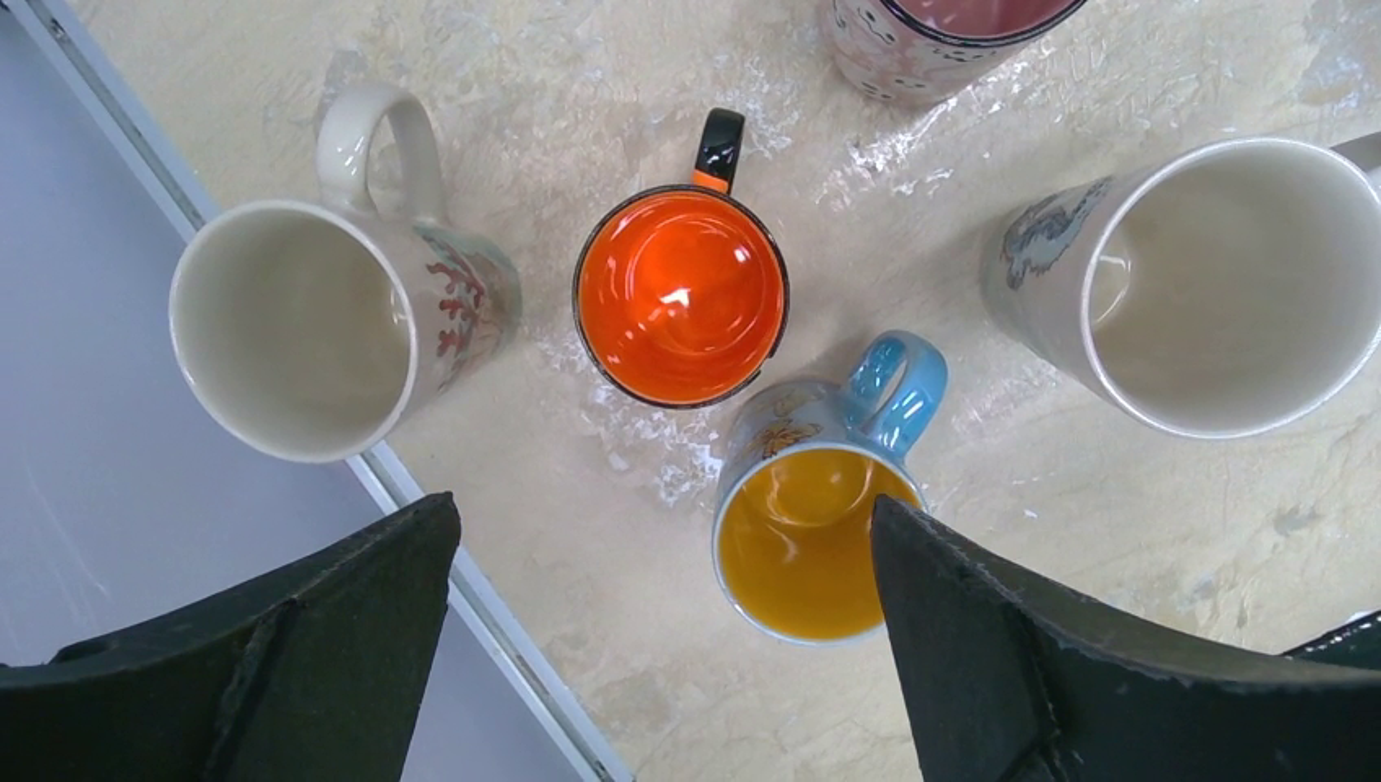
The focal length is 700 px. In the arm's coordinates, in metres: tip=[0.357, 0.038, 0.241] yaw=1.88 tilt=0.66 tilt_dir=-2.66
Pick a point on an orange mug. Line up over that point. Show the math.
Orange mug: at (681, 294)
Where the gripper would land: (723, 391)
Gap right in the picture ≈ -0.030 m
Gap up in the picture ≈ 0.036 m
Picture right, in the arm's axes = (cos(yaw), sin(yaw)) = (cos(1.88), sin(1.88)) = (-0.304, 0.953)
Picture up, in the arm's axes = (-sin(yaw), cos(yaw)) = (-0.953, -0.304)
Move = gap right * picture right + gap up * picture up = -0.030 * (-0.304, 0.953) + 0.036 * (-0.953, -0.304) = (-0.025, -0.040) m
Goal = tip + move = (0.357, 0.038) + (-0.025, -0.040) = (0.332, -0.002) m
Length of the move = sqrt((-0.025)^2 + (-0.040)^2) = 0.047 m
Already lined up (within 0.02 m)? 0.047 >= 0.02, so no
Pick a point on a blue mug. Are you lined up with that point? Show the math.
Blue mug: at (816, 540)
Where the gripper would land: (723, 391)
Gap right in the picture ≈ 0.044 m
Gap up in the picture ≈ -0.088 m
Picture right, in the arm's axes = (cos(yaw), sin(yaw)) = (cos(1.88), sin(1.88)) = (-0.304, 0.953)
Picture up, in the arm's axes = (-sin(yaw), cos(yaw)) = (-0.953, -0.304)
Move = gap right * picture right + gap up * picture up = 0.044 * (-0.304, 0.953) + (-0.088) * (-0.953, -0.304) = (0.070, 0.069) m
Goal = tip + move = (0.357, 0.038) + (0.070, 0.069) = (0.427, 0.107) m
Length of the move = sqrt(0.070^2 + 0.069^2) = 0.098 m
Lined up (within 0.02 m)? 0.098 >= 0.02, so no
